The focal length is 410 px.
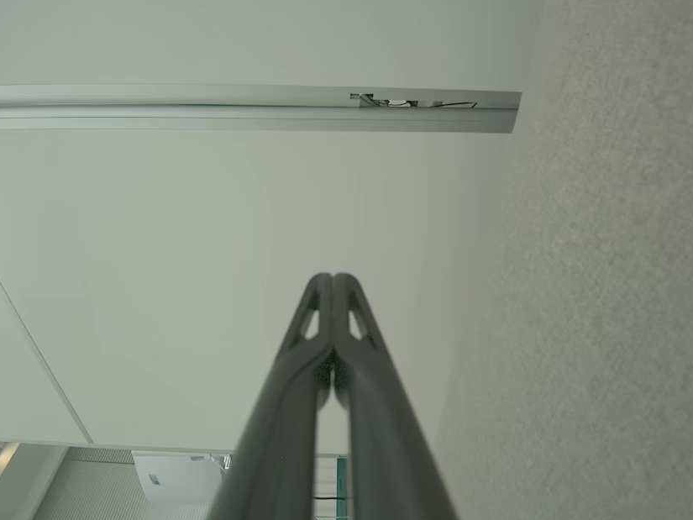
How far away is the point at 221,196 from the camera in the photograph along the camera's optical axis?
28.58 inches

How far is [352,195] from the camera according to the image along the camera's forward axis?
0.723 m

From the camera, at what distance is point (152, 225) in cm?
76.0

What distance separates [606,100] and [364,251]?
0.590 m

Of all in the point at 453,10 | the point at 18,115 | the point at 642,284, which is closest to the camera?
the point at 642,284

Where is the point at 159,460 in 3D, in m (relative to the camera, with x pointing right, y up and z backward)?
(-0.606, -0.649, -1.299)

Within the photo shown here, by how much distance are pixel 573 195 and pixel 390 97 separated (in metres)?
0.441

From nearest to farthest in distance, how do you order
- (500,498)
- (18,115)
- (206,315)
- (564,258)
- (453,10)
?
(564,258) → (500,498) → (453,10) → (18,115) → (206,315)

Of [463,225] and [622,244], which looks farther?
[463,225]

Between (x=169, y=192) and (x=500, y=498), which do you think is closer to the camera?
(x=500, y=498)

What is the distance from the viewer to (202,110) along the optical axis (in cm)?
64.1

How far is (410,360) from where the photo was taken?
977mm

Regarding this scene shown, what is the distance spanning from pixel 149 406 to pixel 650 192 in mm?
1196

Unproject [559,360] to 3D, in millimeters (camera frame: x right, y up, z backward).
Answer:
(130, -61, -251)

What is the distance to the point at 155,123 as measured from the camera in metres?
0.650

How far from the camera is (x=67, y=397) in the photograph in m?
1.068

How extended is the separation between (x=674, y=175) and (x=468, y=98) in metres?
0.508

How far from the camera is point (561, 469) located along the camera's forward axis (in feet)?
0.803

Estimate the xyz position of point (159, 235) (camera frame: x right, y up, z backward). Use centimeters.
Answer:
(-35.5, 4.7, -77.1)

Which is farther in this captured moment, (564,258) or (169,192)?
(169,192)

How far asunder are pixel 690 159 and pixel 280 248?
2.245ft

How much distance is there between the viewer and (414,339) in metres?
0.938

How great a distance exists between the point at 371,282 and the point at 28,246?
682 mm
